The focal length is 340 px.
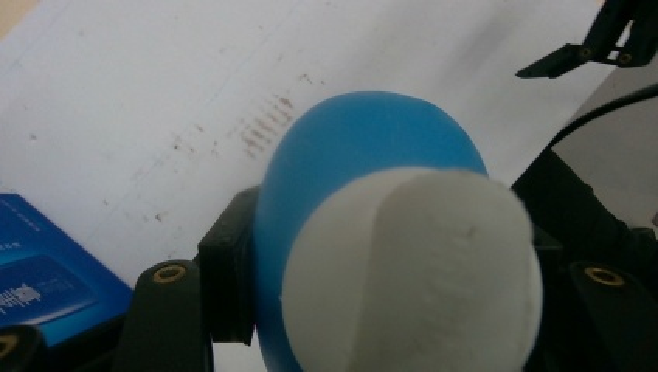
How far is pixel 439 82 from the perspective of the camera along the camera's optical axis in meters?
0.361

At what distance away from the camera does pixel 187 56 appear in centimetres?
35.5

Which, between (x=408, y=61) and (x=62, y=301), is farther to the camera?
(x=408, y=61)

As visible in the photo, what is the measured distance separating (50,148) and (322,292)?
0.420m

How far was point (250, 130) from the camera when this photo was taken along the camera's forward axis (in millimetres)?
356

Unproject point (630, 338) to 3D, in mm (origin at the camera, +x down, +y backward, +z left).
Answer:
(24, -54, -48)

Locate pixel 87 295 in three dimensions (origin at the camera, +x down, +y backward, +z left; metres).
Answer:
(0.098, -0.300, 0.217)

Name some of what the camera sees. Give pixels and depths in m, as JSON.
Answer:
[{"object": "white cap", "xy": [412, 272], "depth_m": 0.053}]

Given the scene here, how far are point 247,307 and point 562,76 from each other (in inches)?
16.57

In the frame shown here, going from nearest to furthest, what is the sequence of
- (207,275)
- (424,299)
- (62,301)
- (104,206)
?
(424,299) → (207,275) → (62,301) → (104,206)

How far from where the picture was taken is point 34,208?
1.150ft

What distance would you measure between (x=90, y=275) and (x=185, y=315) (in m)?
0.343

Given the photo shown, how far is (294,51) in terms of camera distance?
14.10 inches

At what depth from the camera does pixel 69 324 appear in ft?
0.855

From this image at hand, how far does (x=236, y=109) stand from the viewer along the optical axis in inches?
14.00

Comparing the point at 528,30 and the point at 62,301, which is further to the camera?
the point at 528,30

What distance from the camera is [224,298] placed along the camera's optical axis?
0.248 ft

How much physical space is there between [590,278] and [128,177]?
390mm
